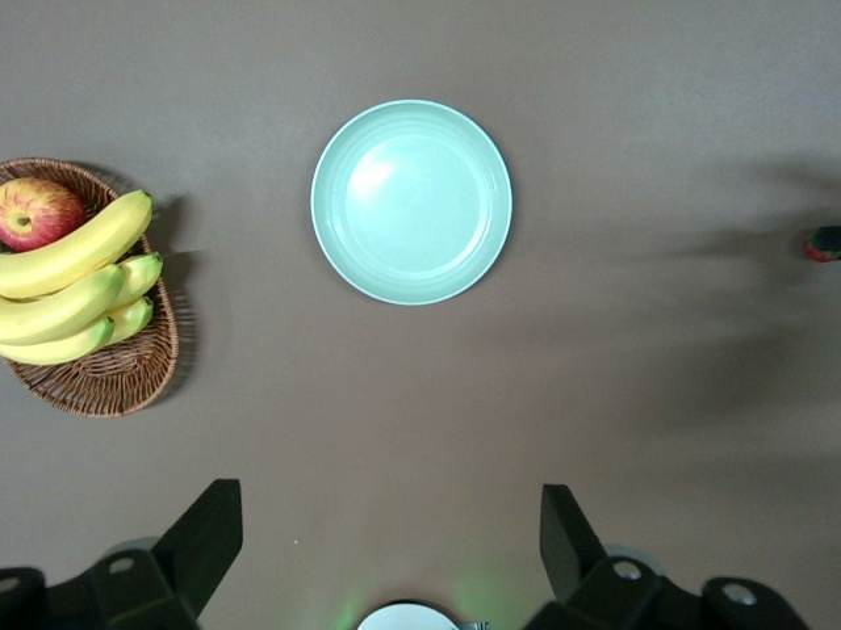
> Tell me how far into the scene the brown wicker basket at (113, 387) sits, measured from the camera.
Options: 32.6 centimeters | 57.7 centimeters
57.7 centimeters
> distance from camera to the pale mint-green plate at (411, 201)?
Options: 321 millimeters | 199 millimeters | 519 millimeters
519 millimeters
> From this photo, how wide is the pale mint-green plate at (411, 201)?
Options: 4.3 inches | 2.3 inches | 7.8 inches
7.8 inches
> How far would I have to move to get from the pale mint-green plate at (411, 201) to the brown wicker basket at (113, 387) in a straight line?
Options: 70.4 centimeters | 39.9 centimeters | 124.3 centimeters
39.9 centimeters
